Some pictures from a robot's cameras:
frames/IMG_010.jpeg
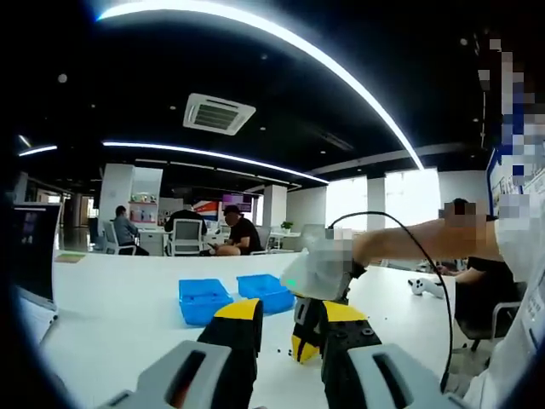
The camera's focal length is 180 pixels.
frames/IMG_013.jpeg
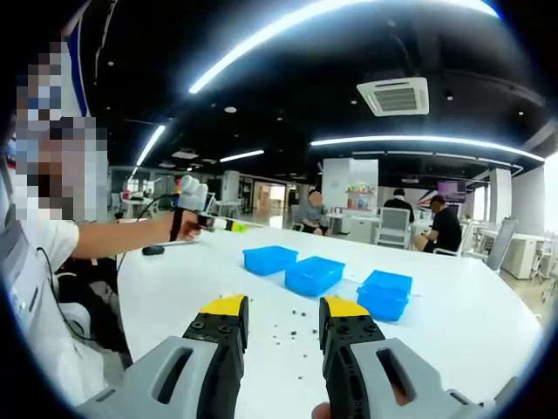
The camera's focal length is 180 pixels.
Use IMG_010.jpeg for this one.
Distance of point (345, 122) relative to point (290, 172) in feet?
7.9
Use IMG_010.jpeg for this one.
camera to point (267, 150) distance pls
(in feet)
12.6
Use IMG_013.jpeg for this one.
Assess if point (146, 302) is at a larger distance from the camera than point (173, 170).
No.
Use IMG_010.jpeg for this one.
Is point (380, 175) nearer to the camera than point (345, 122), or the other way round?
point (345, 122)
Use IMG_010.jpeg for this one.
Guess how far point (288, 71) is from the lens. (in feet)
5.1
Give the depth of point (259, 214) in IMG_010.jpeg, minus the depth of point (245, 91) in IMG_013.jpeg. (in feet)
10.2
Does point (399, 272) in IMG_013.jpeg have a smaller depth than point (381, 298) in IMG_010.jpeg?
No.
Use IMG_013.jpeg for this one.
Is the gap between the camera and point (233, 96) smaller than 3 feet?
No.
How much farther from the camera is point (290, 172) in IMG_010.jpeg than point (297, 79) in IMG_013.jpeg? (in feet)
9.0
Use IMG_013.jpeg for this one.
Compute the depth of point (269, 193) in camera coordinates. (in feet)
15.8
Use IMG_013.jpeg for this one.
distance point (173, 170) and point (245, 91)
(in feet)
13.5
